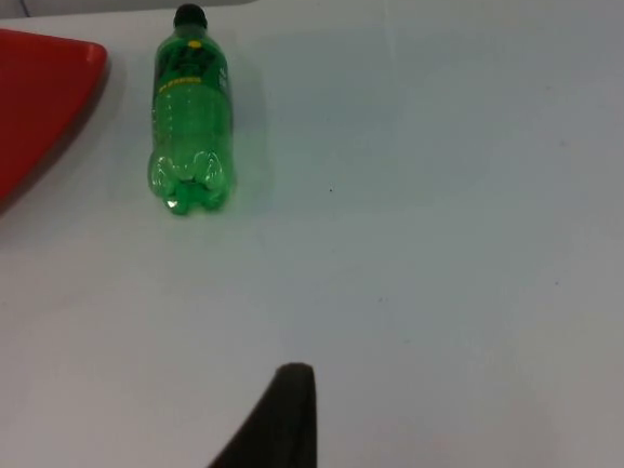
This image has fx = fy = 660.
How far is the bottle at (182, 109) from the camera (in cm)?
51.6
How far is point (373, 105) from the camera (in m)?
0.595
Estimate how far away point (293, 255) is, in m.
0.487
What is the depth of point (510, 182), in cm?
52.7
